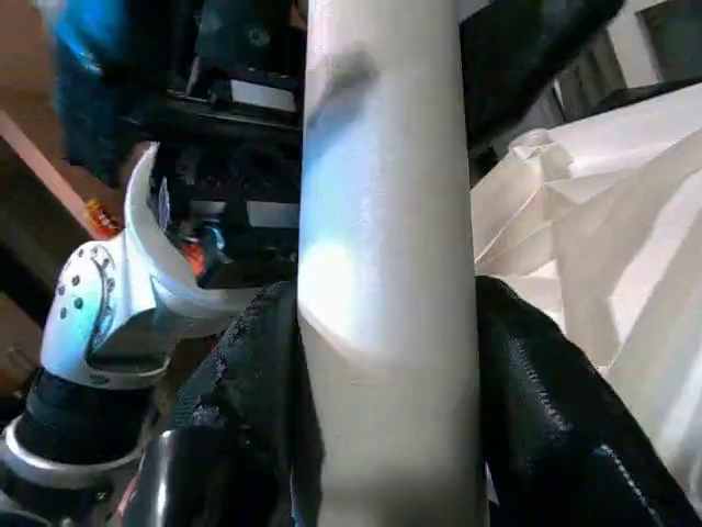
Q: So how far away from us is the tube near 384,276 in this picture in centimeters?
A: approx. 8.4 cm
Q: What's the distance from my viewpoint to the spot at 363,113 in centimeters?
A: approx. 9.6 cm
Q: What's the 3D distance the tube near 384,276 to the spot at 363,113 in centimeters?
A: approx. 3.8 cm
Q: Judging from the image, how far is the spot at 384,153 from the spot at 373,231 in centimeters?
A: approx. 1.8 cm
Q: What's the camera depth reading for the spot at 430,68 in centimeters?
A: approx. 9.7 cm
